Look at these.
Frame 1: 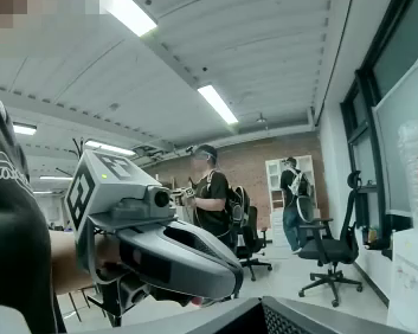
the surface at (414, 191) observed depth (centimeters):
40.9
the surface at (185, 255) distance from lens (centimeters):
12.3
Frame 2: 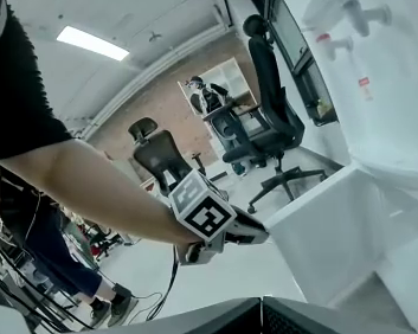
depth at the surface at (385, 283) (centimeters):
27.8
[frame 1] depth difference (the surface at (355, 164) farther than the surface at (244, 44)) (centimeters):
36.5
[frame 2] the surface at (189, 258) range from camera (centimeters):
30.9
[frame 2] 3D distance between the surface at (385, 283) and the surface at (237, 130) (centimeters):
109.1
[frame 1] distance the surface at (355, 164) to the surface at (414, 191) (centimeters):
259.2
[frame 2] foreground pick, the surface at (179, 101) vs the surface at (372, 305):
surface at (372, 305)
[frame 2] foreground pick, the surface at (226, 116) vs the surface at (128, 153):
surface at (226, 116)
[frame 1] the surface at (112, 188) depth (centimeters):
15.5
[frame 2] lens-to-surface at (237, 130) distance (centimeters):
115.8
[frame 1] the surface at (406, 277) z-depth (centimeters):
35.4
